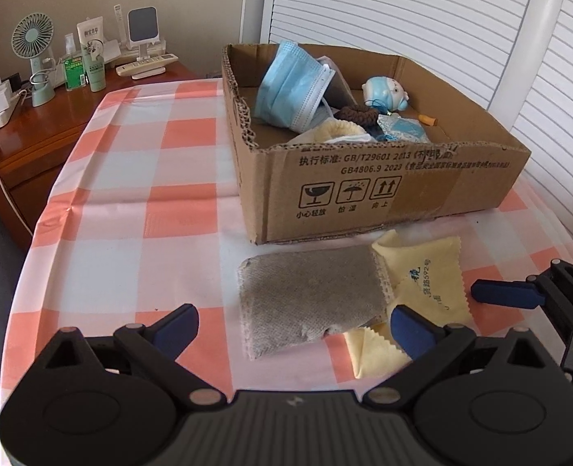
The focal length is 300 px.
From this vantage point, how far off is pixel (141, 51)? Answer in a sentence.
Pixel (141, 51) sits 53.8 centimetres from the camera.

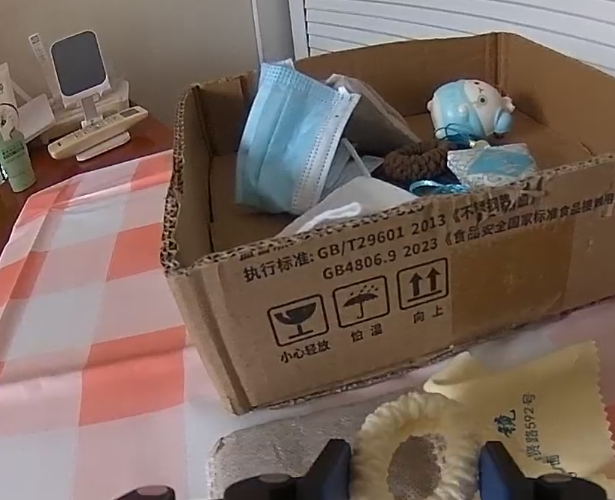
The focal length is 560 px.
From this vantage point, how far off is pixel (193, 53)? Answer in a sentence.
Pixel (193, 53) sits 96.3 centimetres from the camera.

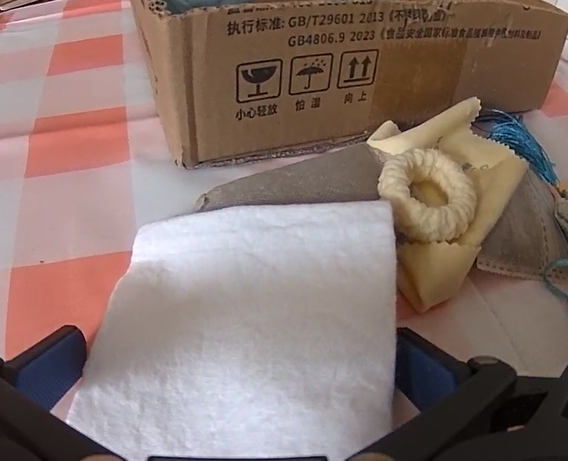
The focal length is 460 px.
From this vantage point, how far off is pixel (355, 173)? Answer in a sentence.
Pixel (355, 173) sits 19.2 centimetres from the camera.

